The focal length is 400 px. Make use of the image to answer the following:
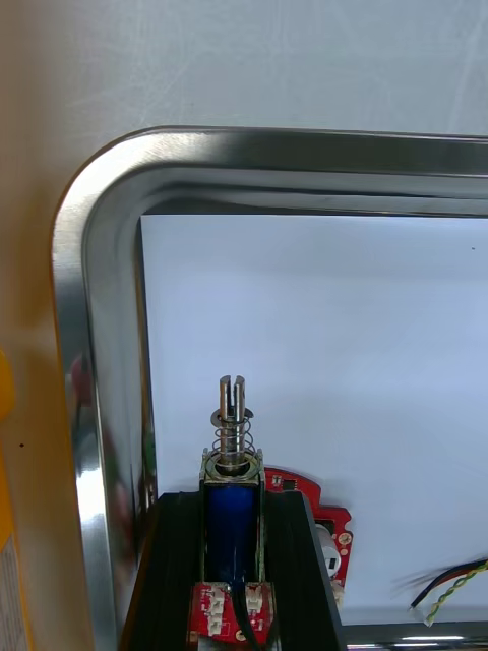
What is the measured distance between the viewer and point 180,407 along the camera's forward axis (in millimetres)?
167

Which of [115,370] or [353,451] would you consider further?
[353,451]

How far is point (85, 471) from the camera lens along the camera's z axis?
5.51 inches

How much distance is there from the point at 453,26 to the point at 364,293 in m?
0.095

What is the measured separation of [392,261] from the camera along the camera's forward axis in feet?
0.507

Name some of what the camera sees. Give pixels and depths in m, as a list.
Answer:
- metal tray (102,306): 0.130 m
- round red circuit board (326,521): 0.178 m

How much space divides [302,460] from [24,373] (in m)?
0.124

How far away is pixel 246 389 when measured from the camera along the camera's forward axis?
0.166 meters

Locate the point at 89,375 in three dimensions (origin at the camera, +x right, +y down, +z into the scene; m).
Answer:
(-0.047, 0.020, 0.130)

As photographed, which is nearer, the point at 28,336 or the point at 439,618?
the point at 28,336

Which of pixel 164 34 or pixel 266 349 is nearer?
pixel 164 34

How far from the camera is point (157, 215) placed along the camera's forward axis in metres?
0.143

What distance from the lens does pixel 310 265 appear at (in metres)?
0.153

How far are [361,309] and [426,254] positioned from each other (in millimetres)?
32

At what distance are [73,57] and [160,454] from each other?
0.503 ft

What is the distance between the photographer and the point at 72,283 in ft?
0.396

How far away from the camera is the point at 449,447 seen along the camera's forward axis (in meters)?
0.180

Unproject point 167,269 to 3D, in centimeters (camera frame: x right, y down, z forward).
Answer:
(-2.5, -1.7, 15.0)
